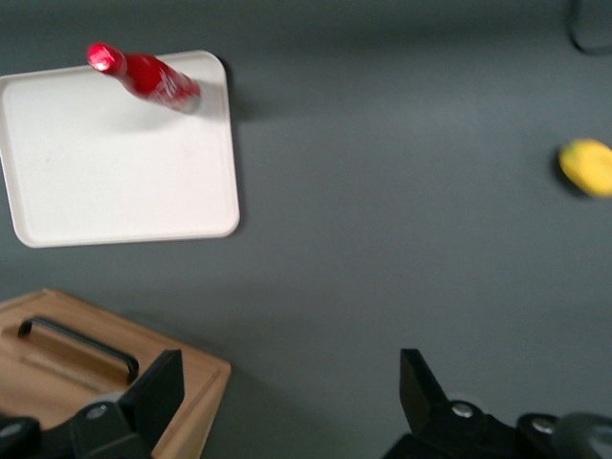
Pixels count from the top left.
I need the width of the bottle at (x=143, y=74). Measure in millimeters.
Approximately 51mm
